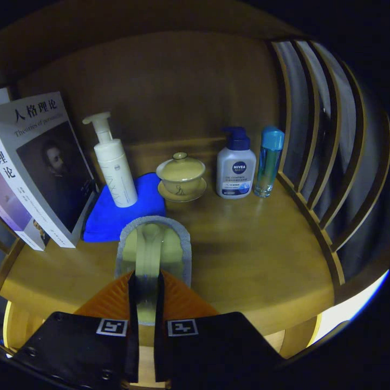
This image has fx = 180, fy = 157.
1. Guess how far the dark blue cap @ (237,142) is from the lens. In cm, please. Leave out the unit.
24.3
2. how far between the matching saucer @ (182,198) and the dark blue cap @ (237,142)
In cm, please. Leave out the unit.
13.6
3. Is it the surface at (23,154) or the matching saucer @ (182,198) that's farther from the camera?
matching saucer @ (182,198)
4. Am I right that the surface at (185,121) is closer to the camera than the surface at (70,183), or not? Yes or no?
No.
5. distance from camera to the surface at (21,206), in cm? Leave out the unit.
16.8
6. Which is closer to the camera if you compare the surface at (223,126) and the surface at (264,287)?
surface at (264,287)
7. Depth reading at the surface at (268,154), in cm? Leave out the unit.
25.6
